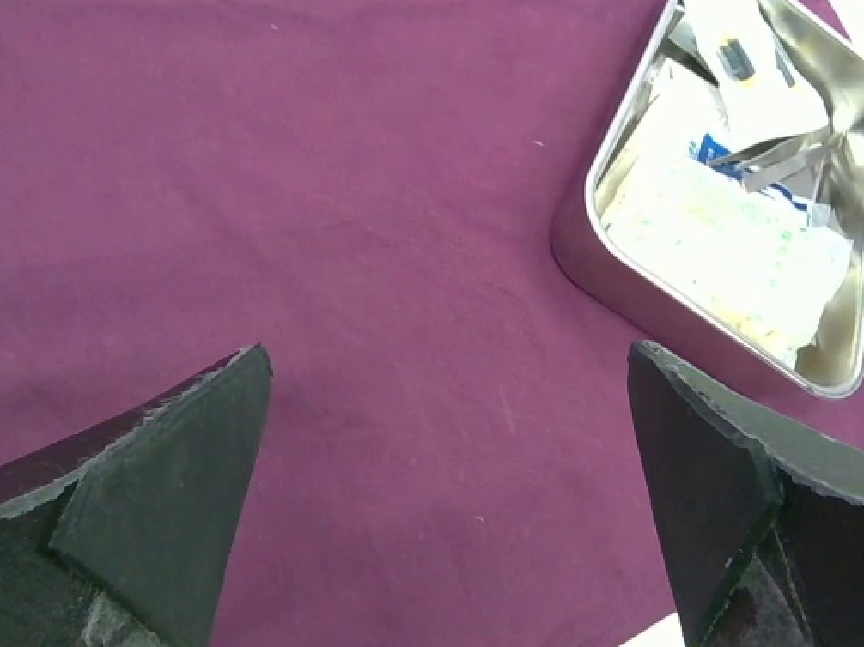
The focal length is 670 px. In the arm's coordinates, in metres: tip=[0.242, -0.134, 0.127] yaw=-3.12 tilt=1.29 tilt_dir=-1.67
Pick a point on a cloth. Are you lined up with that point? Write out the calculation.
Cloth: at (272, 84)
Where the gripper would land if lowered vertically: (344, 431)
Error right in the picture ≈ -0.043 m
Error up in the picture ≈ 0.142 m
Picture right, in the arm's axes = (cos(yaw), sin(yaw)) = (cos(-3.12), sin(-3.12)) = (-1.000, -0.022)
Picture up, in the arm's axes = (-sin(yaw), cos(yaw)) = (0.022, -1.000)
Move = error right × picture right + error up × picture up = -0.043 × (-1.000, -0.022) + 0.142 × (0.022, -1.000) = (0.046, -0.141) m
New position = tip + move = (0.242, -0.134) + (0.046, -0.141) = (0.288, -0.275) m
Length of the move = √(0.046² + (-0.141)²) = 0.148 m
Lined up (within 0.02 m)? 0.148 ≥ 0.02, so no
